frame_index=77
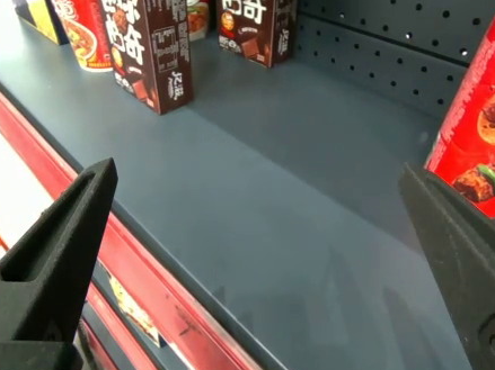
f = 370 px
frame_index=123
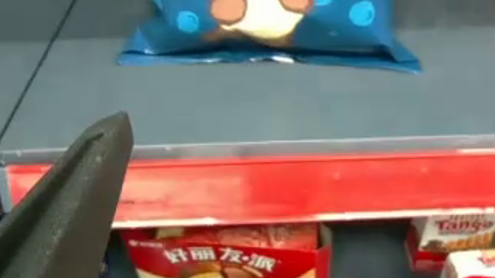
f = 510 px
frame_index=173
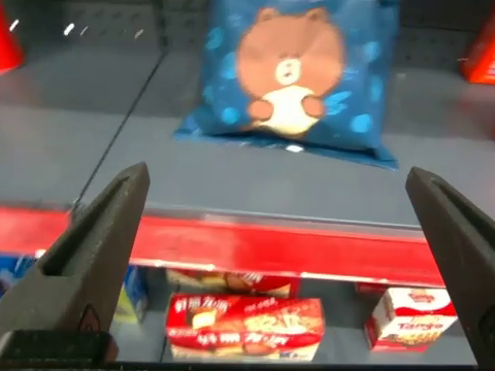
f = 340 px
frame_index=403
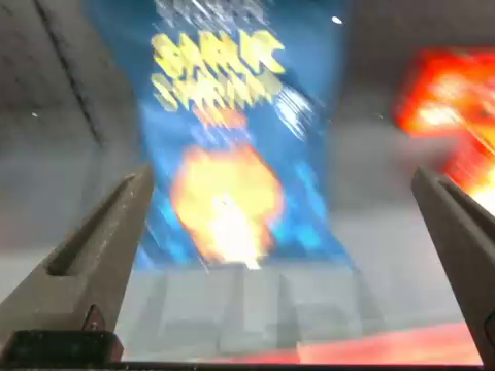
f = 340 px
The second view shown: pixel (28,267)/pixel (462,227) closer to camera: pixel (28,267)
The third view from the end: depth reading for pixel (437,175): 292 mm
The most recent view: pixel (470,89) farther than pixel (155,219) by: 160 mm
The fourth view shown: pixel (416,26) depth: 428 mm
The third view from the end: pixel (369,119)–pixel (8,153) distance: 214 mm
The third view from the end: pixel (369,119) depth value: 306 mm
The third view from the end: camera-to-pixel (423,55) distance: 356 mm
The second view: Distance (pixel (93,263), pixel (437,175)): 238 mm
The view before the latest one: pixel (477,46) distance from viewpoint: 415 mm
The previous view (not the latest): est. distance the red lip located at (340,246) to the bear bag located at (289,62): 151 mm
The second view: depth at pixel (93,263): 102 mm
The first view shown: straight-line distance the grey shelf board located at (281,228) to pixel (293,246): 18 mm
